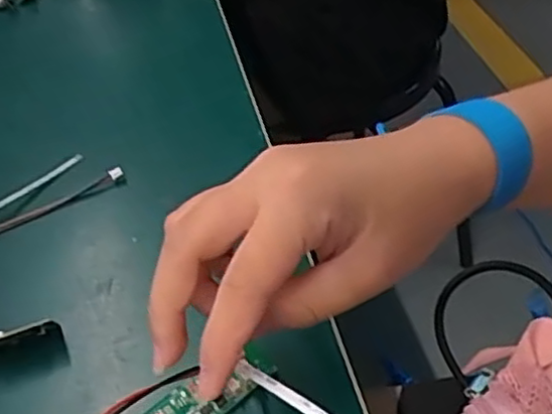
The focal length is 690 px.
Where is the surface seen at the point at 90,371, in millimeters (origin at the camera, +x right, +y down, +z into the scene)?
(-84, 74, 311)

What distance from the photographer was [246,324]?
0.223 m

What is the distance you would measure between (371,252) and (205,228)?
0.186 ft

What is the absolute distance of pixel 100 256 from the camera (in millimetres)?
362

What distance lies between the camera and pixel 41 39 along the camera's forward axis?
21.78 inches

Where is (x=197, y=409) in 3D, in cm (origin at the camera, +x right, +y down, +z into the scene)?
(-3.3, 8.5, 28.9)

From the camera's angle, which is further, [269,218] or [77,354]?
[77,354]

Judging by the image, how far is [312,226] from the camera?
225mm

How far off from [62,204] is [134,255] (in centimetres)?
6.2

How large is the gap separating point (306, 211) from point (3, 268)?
208mm

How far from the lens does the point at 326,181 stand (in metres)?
0.228

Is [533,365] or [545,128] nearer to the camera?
[545,128]

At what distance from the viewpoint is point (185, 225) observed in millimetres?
237

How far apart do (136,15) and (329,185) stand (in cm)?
41.8

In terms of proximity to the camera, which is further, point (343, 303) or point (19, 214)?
point (19, 214)

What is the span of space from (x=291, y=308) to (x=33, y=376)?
0.142 metres

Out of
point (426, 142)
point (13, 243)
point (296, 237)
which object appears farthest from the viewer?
point (13, 243)

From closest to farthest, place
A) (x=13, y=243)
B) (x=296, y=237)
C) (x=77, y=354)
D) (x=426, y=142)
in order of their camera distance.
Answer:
1. (x=296, y=237)
2. (x=426, y=142)
3. (x=77, y=354)
4. (x=13, y=243)

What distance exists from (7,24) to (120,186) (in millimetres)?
242

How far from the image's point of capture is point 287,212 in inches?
8.85

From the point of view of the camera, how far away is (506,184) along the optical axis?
272 mm

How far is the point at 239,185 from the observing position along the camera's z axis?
24.2 cm

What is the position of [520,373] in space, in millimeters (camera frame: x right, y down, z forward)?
(142, 96, 401)
